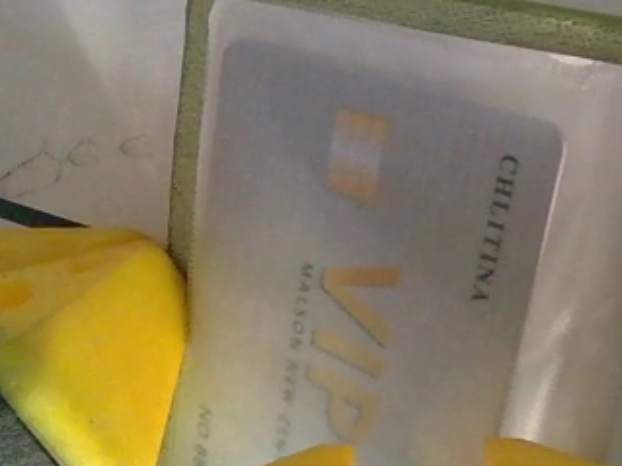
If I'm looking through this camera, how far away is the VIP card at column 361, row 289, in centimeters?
9.7 cm
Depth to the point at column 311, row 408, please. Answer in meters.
0.100 m
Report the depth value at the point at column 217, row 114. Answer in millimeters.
115 mm
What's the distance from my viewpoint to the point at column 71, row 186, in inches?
5.7 in
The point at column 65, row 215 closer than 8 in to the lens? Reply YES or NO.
YES
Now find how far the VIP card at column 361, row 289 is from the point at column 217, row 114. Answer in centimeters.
3.6 cm
